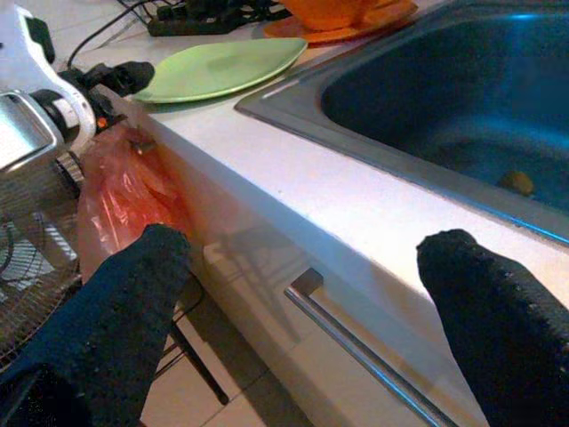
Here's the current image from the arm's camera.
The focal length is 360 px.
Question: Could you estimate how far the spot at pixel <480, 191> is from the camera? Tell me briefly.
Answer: Looks like 21 cm.

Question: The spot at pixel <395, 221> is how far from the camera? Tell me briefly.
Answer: 21 cm, roughly.

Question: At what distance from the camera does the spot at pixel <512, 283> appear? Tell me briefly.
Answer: Looks like 7 cm.

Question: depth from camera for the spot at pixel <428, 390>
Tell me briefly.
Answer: I'd estimate 21 cm.

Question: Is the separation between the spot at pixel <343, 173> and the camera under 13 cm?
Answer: No.

